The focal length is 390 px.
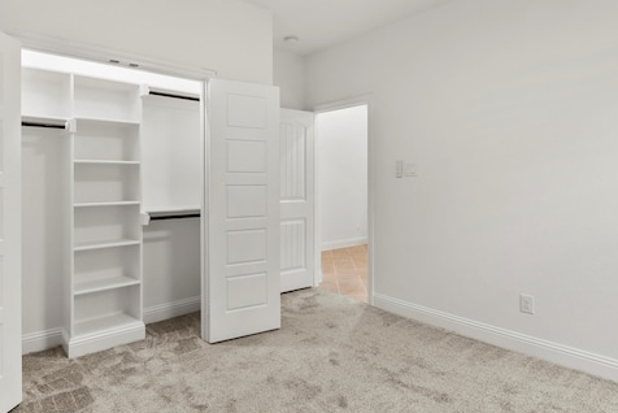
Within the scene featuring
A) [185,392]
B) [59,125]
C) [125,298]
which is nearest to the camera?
[185,392]

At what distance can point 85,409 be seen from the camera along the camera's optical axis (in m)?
2.13

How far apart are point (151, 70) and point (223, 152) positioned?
2.62 ft

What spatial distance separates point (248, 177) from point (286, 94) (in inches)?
70.4

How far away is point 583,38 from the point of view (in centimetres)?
266

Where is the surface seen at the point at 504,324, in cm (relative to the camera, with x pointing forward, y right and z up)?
(317, 147, -88)

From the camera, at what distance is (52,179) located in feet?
9.29

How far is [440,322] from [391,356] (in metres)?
0.83

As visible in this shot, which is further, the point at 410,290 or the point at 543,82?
the point at 410,290

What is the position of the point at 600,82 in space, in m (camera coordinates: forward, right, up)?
(2.62, 1.87, 0.81)

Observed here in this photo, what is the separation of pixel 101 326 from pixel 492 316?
302 centimetres

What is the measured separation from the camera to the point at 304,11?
340cm

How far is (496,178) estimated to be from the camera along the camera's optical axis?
3141 mm

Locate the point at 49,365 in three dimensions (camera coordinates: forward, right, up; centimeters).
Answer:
(261, -176, -107)

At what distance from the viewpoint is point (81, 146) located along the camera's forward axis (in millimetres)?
2974

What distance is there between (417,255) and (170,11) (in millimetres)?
2920

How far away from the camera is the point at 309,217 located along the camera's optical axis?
462 centimetres

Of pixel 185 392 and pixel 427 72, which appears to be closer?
pixel 185 392

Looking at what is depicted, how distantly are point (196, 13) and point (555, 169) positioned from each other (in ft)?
9.39

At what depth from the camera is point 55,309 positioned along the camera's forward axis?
9.54 feet

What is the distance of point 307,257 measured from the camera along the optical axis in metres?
4.66

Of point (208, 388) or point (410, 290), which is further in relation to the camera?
point (410, 290)

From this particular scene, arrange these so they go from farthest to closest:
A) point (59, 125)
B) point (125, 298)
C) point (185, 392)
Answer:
1. point (125, 298)
2. point (59, 125)
3. point (185, 392)
